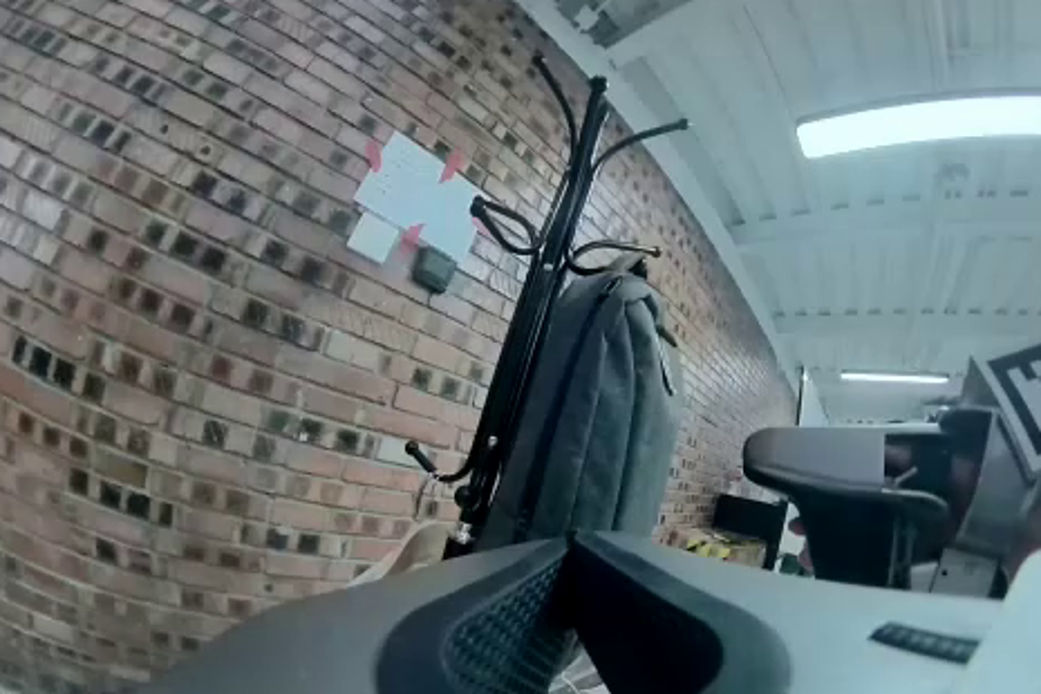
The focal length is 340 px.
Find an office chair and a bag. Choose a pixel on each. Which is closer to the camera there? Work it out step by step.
Office chair: pixel (854, 480), depth ~ 12.2 cm
Bag: pixel (596, 413), depth ~ 27.5 cm
Depths: 12.2 < 27.5
Closer to the camera: office chair
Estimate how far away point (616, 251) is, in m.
1.244
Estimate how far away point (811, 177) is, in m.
1.657
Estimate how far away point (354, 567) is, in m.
0.656
